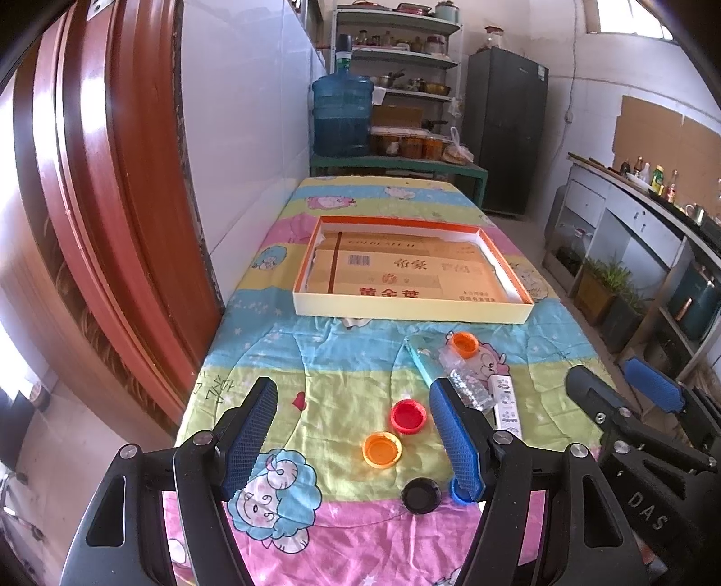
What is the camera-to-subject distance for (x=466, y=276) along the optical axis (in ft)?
1.298

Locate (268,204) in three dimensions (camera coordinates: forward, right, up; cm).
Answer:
(50.7, -17.1, 20.7)

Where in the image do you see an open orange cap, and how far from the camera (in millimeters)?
[381, 449], 207 millimeters

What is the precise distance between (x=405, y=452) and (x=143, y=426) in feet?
1.603

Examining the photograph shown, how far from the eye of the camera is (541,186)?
1.893 m

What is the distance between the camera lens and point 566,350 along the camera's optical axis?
0.289 metres

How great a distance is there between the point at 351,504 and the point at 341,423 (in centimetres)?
7.4

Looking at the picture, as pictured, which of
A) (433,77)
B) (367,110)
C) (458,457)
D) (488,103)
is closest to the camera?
(458,457)

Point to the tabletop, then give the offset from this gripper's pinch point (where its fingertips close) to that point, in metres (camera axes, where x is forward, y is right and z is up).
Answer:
(343, 361), offset (0.146, -0.012, -0.018)

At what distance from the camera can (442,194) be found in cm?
72.9

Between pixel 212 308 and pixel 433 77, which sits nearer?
pixel 212 308

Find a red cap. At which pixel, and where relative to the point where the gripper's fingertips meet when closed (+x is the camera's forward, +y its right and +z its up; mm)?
(408, 414), offset (101, 47, -59)

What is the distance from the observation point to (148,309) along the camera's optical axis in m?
0.213

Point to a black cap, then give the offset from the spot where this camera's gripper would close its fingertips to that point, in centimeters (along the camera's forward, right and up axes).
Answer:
[421, 495], offset (4.1, 5.0, -10.5)

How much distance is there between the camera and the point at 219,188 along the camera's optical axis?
0.292m

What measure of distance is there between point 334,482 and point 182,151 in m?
0.321

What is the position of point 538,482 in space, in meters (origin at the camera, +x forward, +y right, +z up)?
(0.059, 0.056, -0.053)

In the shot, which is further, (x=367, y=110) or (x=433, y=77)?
(x=433, y=77)

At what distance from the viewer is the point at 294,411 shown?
23.2cm

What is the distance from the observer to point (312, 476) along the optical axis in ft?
0.617

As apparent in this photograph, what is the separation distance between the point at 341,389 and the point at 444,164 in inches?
46.04
